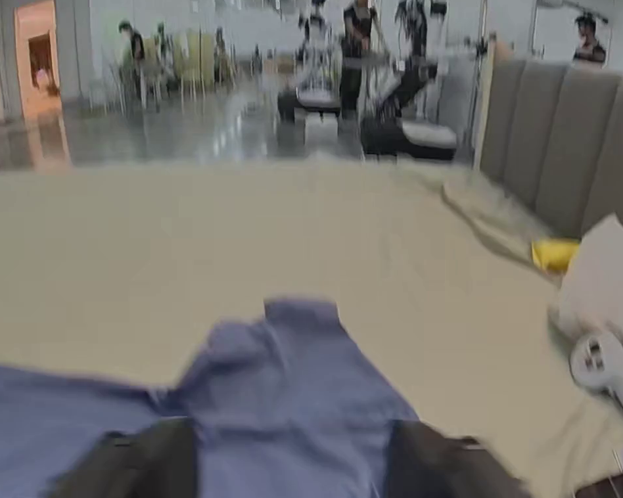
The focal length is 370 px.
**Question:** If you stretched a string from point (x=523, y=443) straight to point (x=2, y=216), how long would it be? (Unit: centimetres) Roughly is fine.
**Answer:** 100 cm

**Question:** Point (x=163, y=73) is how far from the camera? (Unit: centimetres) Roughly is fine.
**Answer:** It's roughly 558 cm from the lens.

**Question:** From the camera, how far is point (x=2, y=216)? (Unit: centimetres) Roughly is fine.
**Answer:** It's 64 cm away.

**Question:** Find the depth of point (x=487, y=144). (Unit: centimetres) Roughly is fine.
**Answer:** I'd estimate 95 cm.

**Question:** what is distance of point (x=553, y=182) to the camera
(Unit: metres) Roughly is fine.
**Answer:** Approximately 0.68 m.

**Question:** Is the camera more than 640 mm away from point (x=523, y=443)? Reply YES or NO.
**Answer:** NO

